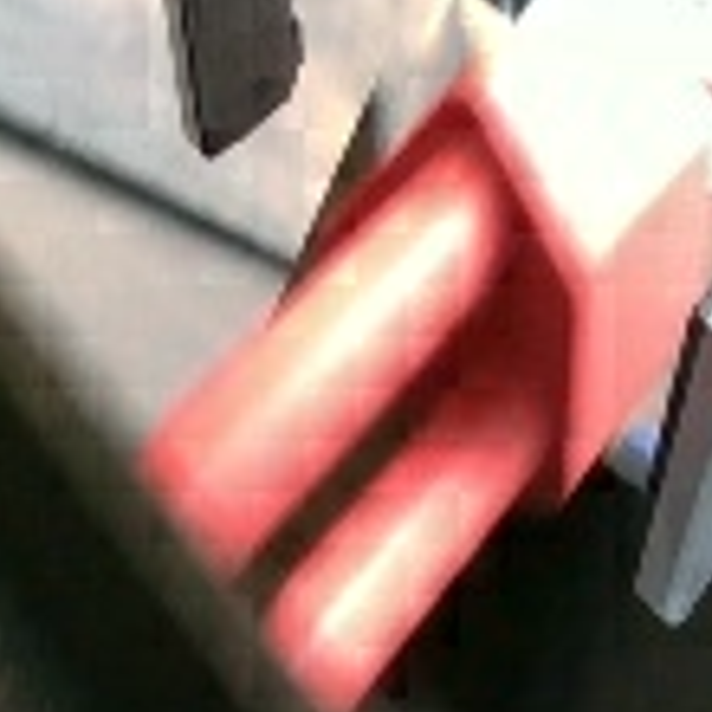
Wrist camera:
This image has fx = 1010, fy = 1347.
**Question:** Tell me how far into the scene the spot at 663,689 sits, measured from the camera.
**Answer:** 0.170 m

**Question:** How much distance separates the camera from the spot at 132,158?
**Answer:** 0.385 m

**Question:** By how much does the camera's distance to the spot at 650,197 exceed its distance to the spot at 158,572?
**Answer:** 0.045 m

